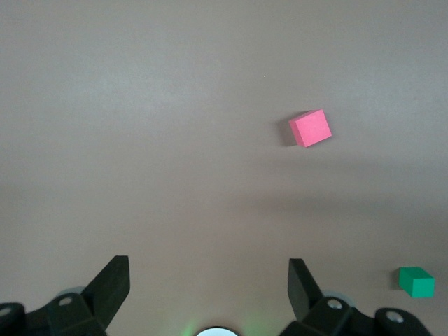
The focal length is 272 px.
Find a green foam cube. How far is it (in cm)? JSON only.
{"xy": [416, 281], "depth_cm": 62.3}
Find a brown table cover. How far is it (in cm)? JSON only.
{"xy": [176, 140], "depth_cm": 61.6}
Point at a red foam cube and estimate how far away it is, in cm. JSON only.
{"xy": [311, 128], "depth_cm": 55.5}
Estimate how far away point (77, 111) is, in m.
0.605
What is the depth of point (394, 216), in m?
0.647
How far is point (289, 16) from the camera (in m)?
0.567
